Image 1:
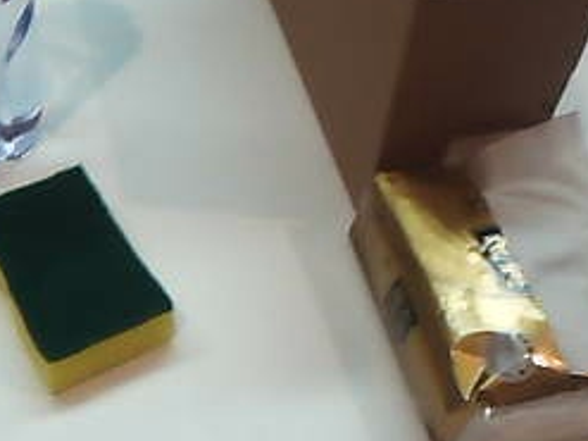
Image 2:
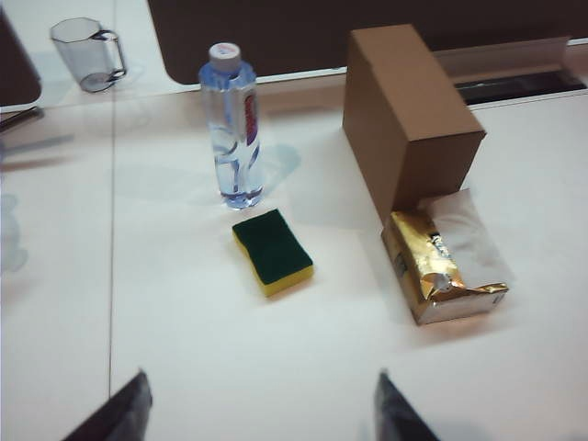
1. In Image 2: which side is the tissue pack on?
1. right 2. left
1.
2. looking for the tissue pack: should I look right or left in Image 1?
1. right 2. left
1.
